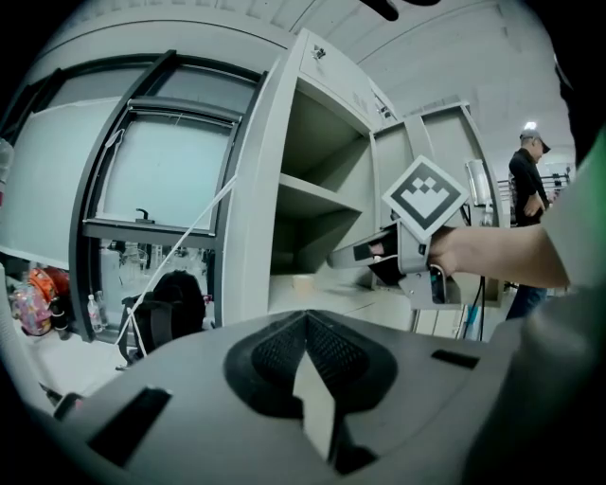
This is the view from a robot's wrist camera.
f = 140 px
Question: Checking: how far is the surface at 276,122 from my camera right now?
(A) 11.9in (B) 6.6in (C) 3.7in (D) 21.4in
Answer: B

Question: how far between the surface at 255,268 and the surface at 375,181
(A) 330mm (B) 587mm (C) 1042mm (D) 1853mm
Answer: A

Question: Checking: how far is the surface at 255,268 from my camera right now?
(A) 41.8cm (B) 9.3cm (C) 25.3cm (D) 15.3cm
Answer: D

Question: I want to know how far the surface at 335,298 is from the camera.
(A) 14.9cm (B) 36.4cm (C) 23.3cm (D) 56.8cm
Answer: C

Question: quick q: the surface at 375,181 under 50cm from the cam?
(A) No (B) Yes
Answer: B

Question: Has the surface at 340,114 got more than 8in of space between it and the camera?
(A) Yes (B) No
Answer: A

